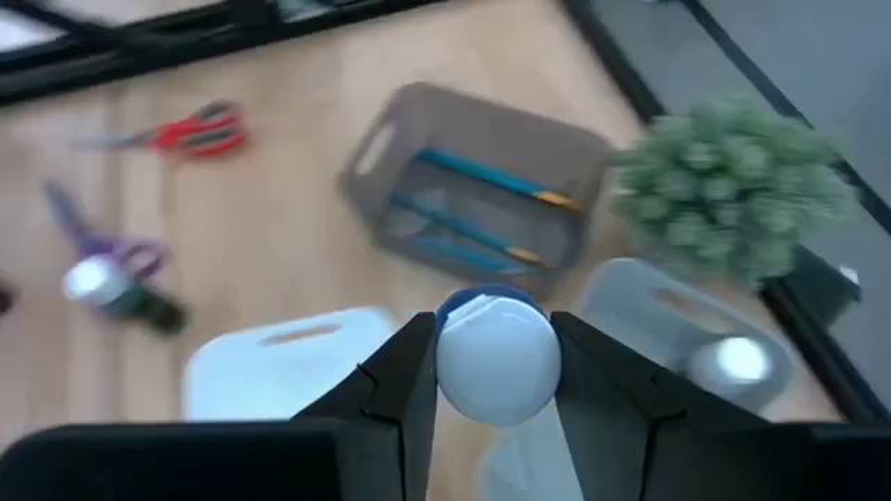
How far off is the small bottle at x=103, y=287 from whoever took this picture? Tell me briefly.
Measured from the camera, the small bottle at x=103, y=287 is 12.1 in away.
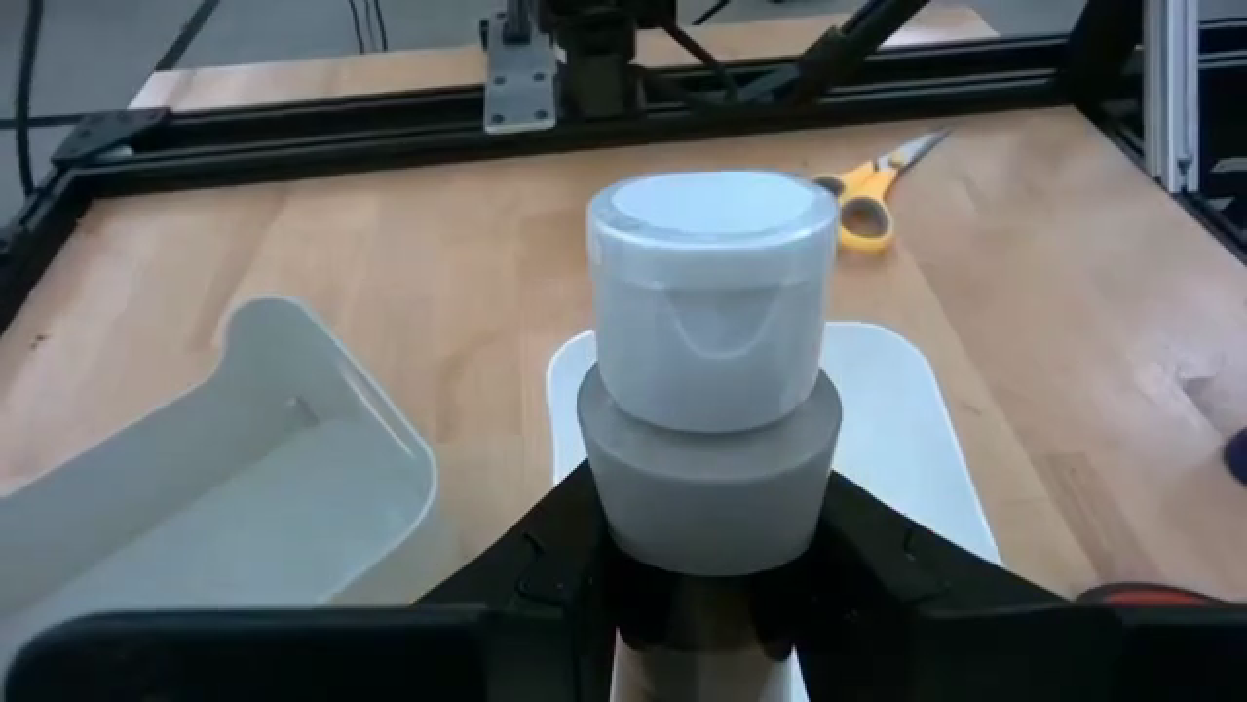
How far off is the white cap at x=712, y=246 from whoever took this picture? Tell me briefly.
Measured from the camera, the white cap at x=712, y=246 is 2.1 in away.
